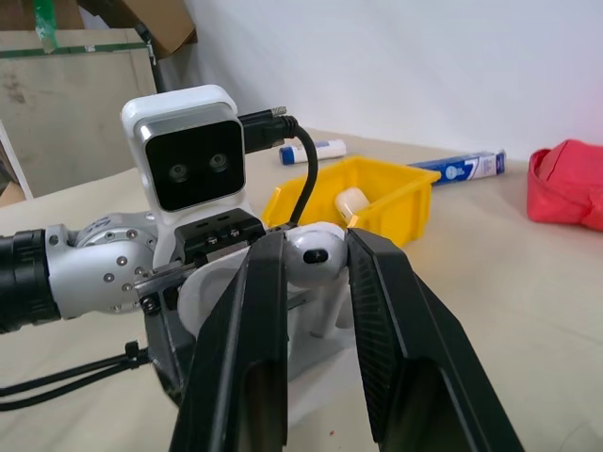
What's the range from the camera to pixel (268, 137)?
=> 7.7 inches
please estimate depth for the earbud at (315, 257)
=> 3.8 inches
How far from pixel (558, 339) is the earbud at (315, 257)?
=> 12.3 inches
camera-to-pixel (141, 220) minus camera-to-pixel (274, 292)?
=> 7.1 inches
